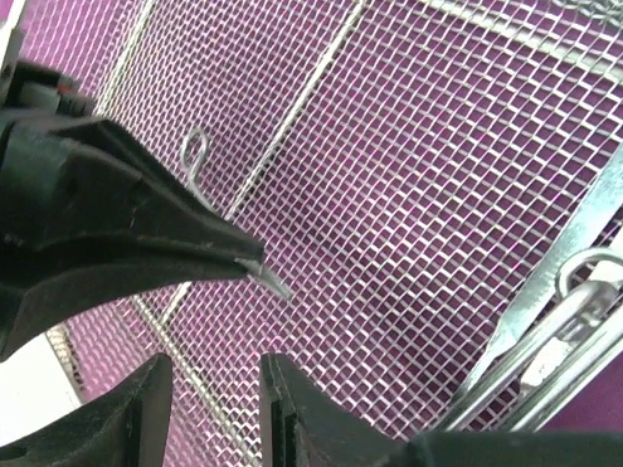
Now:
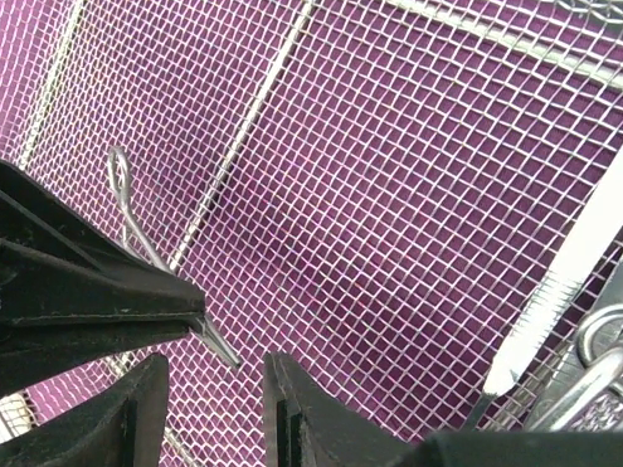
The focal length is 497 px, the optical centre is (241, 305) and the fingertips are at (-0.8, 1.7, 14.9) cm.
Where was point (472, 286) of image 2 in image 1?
[485, 256]
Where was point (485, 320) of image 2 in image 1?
[494, 287]
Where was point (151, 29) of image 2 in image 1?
[216, 22]
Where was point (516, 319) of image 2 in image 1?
[521, 287]
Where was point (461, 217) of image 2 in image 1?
[480, 195]
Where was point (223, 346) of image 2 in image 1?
[277, 285]
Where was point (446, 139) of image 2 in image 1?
[471, 126]
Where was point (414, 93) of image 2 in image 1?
[447, 86]
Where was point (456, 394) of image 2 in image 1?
[463, 353]
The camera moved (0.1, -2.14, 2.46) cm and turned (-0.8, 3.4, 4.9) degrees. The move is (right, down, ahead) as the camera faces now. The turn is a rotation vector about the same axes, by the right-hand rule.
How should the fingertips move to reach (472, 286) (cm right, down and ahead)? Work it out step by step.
Same point in image 1: (485, 256)
Lens distortion: small
With the camera's turn undone = (485, 256) rotated by (0.8, -3.4, -4.9) degrees = (445, 231)
Parallax in y = 231 - 286 = -55 px
Pixels from centre = 231 - 305 = -74 px
Depth = (focal length * move down - pixels from centre * move ahead) / parallax = (497 * (-2.14) - (-74) * 2.46) / (-55) = (-1063.58 - (-182.04)) / (-55) = -881.54 / (-55) = 16.0 cm
Right of the camera = (x - centre x) * depth / focal length = (472 - 241) * 16.0 / 497 = 7.4 cm
Down from the camera = (y - centre y) * depth / focal length = (286 - 305) * 16.0 / 497 = -0.6 cm
Offset = (right, down, depth) - fingertips = (7.4, -0.6, 16.0) - (-0.8, 1.7, 14.9) = (8.2, -2.3, 1.1) cm
Would closing now pinch that exact spot? no
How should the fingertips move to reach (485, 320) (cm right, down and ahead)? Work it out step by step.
Same point in image 1: (494, 287)
Lens distortion: small
With the camera's turn undone = (494, 287) rotated by (0.8, -3.4, -4.9) degrees = (455, 261)
Parallax in y = 261 - 320 = -59 px
Pixels from centre = 261 - 305 = -44 px
Depth = (focal length * move down - pixels from centre * move ahead) / parallax = (497 * (-2.14) - (-44) * 2.46) / (-59) = (-1063.58 - (-108.24)) / (-59) = -955.34 / (-59) = 16.2 cm
Right of the camera = (x - centre x) * depth / focal length = (485 - 241) * 16.2 / 497 = 8.0 cm
Down from the camera = (y - centre y) * depth / focal length = (320 - 305) * 16.2 / 497 = 0.5 cm
Offset = (right, down, depth) - fingertips = (8.0, 0.5, 16.2) - (-0.8, 1.7, 14.9) = (8.8, -1.2, 1.3) cm
Would closing now pinch that exact spot? no
